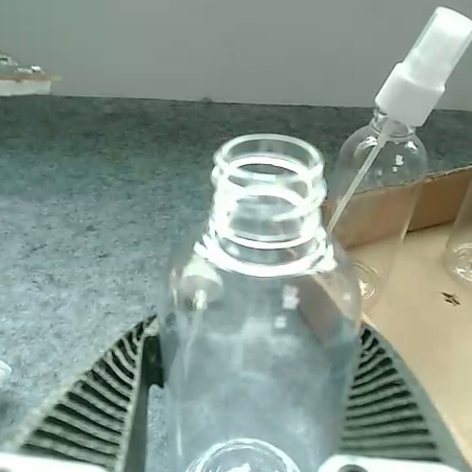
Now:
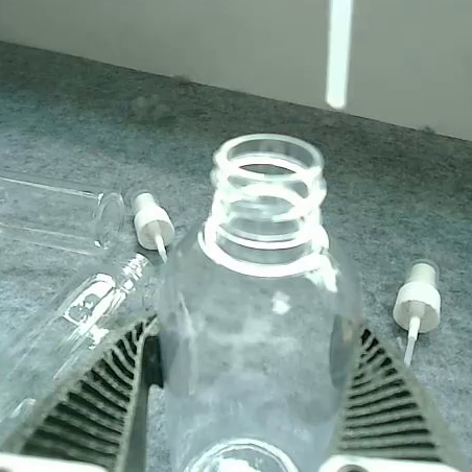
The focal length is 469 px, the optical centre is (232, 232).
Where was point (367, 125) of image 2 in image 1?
[148, 106]
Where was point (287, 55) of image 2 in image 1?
[49, 48]
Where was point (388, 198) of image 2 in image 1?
[175, 173]
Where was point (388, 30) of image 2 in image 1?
[140, 10]
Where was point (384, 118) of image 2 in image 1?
[164, 96]
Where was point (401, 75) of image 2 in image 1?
[166, 52]
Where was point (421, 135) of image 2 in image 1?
[200, 106]
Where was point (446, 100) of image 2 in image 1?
[213, 70]
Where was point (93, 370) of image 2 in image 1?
on the gripper
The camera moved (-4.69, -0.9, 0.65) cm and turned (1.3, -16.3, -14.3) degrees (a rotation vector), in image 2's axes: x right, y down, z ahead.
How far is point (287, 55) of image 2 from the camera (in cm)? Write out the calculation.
Match in image 1: (49, 48)
Lens distortion: small
Without the rotation = (49, 48) rotated by (-1.3, 16.3, 14.3) degrees = (236, 48)
Disparity in x = 236 - 287 = -51 px
Pixels from centre = 236 - 232 = 4 px
Depth = (focal length * move right - pixels from centre * move ahead) / disparity = (469 * (-4.69) - 4 * 0.65) / (-51) = (-2199.61 - 2.6) / (-51) = -2202.21 / (-51) = 43.2 cm
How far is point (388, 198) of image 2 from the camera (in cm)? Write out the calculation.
Match in image 1: (175, 173)
Lens distortion: small
Without the rotation = (175, 173) rotated by (-1.3, 16.3, 14.3) degrees = (323, 188)
Disparity in x = 323 - 388 = -65 px
Pixels from centre = 323 - 232 = 91 px
Depth = (focal length * move right - pixels from centre * move ahead) / disparity = (469 * (-4.69) - 91 * 0.65) / (-65) = (-2199.61 - 59.15) / (-65) = -2258.76 / (-65) = 34.8 cm
